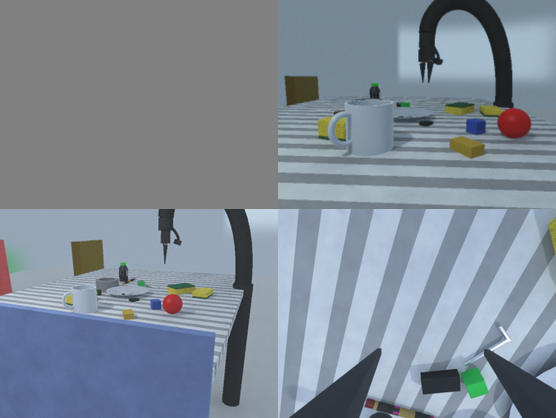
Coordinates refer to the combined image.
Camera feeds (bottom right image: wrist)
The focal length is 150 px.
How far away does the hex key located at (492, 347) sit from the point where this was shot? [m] 0.216 m
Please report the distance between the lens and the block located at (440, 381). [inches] 8.7 in
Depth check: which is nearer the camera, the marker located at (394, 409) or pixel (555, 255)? Pixel (555, 255)
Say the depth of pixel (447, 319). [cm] 20.7 cm
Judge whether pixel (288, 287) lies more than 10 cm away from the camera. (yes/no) Yes
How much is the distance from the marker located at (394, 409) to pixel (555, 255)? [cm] 31.6 cm
